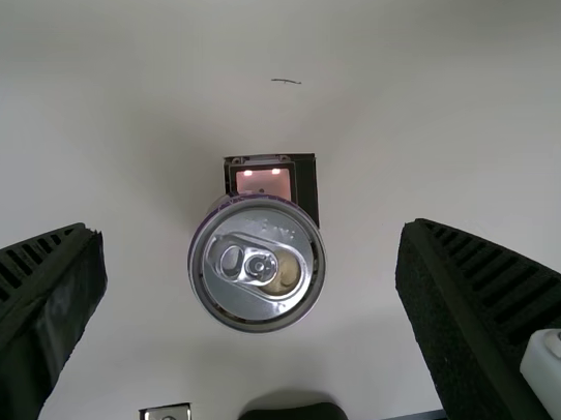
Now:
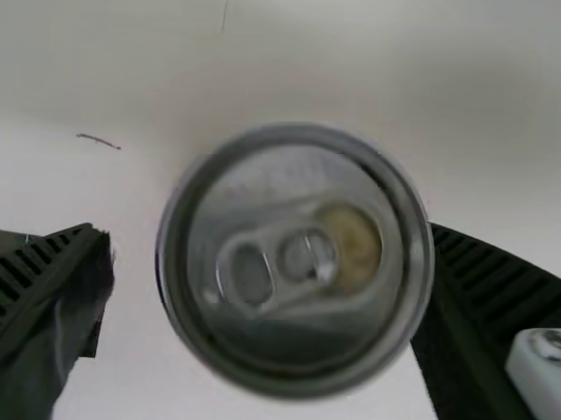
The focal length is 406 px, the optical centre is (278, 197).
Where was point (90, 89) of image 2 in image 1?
[274, 47]
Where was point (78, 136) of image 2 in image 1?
[271, 80]
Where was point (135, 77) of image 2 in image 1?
[300, 31]
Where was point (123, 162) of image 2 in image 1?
[307, 92]
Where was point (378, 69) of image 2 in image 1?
out of view
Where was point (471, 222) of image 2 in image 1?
[548, 81]
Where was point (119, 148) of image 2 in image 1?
[300, 83]
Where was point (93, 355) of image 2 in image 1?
[319, 225]
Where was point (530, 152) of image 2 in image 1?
out of view
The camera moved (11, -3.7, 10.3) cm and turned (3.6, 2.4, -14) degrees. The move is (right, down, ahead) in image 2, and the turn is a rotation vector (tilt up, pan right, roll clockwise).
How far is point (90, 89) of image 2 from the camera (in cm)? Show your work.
Match in image 1: (274, 47)
Lens distortion: small
With the camera's turn undone = (274, 47) rotated by (-3.6, -2.4, 14) degrees = (290, 77)
Shift in x = 290 - 90 = 200 px
Pixels from centre = 290 - 278 = 12 px
Depth = (focal length * move right - pixels from centre * move ahead) / shift = (406 * 11 - 12 * 10.3) / 200 = (4466 - 123.6) / 200 = 4342.4 / 200 = 21.7 cm
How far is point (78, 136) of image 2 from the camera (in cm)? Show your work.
Match in image 1: (271, 80)
Lens distortion: small
With the camera's turn undone = (271, 80) rotated by (-3.6, -2.4, 14) degrees = (279, 107)
Shift in x = 279 - 78 = 201 px
Pixels from centre = 279 - 278 = 1 px
Depth = (focal length * move right - pixels from centre * move ahead) / shift = (406 * 11 - 1 * 10.3) / 201 = (4466 - 10.3) / 201 = 4455.7 / 201 = 22.2 cm
